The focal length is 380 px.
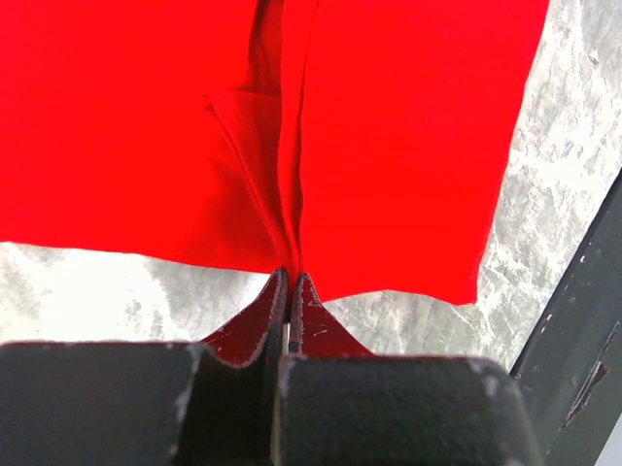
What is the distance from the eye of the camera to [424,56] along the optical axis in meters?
0.209

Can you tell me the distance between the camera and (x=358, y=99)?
20.5 cm

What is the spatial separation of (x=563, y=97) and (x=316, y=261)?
22.1 centimetres

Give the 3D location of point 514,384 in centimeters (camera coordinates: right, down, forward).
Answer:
(1.8, 1.3, 3.3)

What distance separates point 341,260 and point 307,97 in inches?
3.56

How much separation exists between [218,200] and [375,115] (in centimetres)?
9.7

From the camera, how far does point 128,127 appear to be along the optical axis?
184 millimetres

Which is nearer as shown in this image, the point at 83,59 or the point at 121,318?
the point at 83,59

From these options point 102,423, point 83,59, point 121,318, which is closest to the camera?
point 102,423

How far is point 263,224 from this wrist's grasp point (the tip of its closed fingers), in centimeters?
5.9

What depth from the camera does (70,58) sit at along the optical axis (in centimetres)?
17.2

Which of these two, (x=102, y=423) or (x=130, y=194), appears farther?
(x=130, y=194)

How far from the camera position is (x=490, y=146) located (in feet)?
0.746

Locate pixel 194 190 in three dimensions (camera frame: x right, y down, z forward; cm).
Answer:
(-5.9, -2.3, 19.6)

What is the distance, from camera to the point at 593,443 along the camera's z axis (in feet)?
1.039

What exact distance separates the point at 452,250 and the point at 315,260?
0.288 ft

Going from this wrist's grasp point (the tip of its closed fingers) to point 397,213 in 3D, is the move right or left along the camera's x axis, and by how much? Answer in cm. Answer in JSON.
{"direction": "right", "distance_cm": 5.6}

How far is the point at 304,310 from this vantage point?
0.334ft

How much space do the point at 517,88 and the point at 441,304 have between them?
0.146 meters

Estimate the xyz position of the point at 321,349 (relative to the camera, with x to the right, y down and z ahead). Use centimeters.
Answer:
(0.2, 2.3, 7.8)

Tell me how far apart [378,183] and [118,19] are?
15.1 cm

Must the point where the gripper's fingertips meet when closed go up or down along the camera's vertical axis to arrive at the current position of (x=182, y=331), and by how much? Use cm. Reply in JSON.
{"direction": "down", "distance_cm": 3.8}

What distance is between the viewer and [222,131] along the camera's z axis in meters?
0.189

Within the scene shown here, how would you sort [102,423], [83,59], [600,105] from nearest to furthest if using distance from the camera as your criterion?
1. [102,423]
2. [83,59]
3. [600,105]

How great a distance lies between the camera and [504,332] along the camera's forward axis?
0.931 feet

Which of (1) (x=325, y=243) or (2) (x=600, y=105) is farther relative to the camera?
(2) (x=600, y=105)

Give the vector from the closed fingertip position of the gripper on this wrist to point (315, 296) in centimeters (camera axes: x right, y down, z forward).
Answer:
(0.8, 0.1, -3.4)
